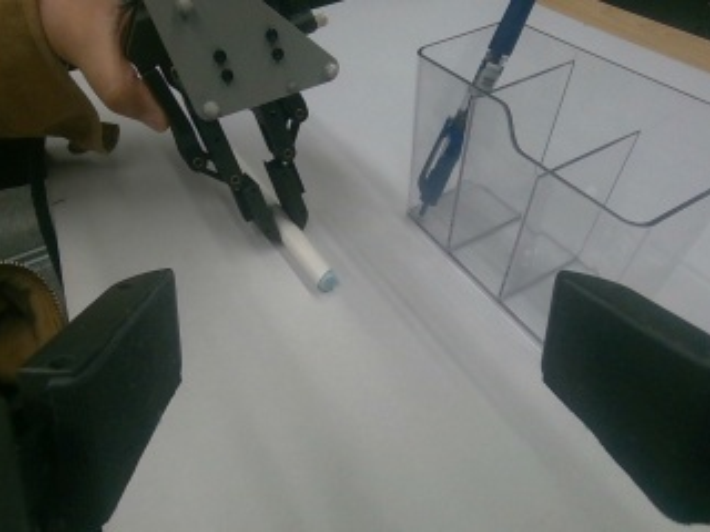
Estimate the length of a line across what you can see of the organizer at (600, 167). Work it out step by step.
Actual size ≈ 11.9 cm
Edge pixels: (505, 307), (609, 60)
Size in pixels = √((609 - 505)² + (307 - 60)²) = 268 px
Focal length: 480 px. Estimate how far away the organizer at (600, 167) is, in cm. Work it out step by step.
Distance from the camera = focal length × actual size / size in pixels = 480 × 11.9 / 268 = 21.3 cm
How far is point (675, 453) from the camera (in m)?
0.07
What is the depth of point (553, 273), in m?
0.20
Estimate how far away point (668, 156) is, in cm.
19.7
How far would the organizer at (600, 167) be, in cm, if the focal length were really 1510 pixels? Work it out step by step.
Distance from the camera = focal length × actual size / size in pixels = 1510 × 11.9 / 268 = 67.0 cm
